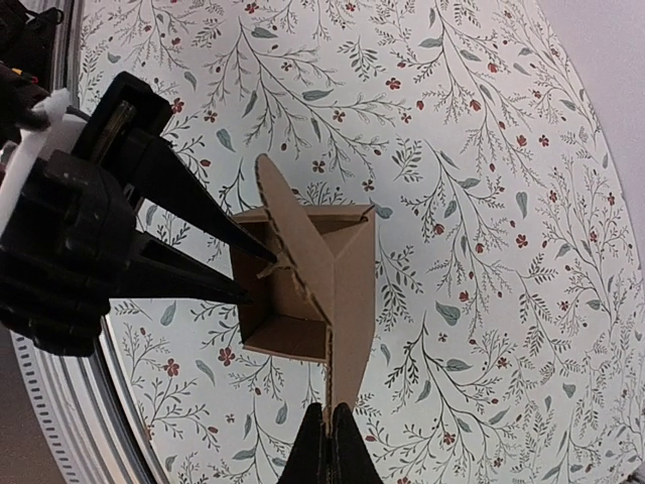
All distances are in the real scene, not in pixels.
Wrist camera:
Prompt: What is the distance between pixel 334,108 and pixel 589,247, measured point to point? Round it.
Response: 15 in

Prompt: Please give distance of pixel 550,37 from pixel 401,84. Round it.
Response: 12 in

Prompt: How far from pixel 476,118 is pixel 443,467? Round it.
Response: 16 in

Prompt: In this photo, does pixel 598,295 lie less than 6.1 in from the point the shot was taken from? Reply YES or NO.
Response: NO

Prompt: Estimate depth: pixel 476,118. Round it.
Response: 14 in

Prompt: Depth estimate for pixel 401,84, please. Round it.
Response: 14 in

Prompt: What's the distance to pixel 334,108 from the camera position? Round it.
Response: 14 in

Prompt: Looking at this photo, what's the depth of pixel 443,467? Round it.
Response: 13 in

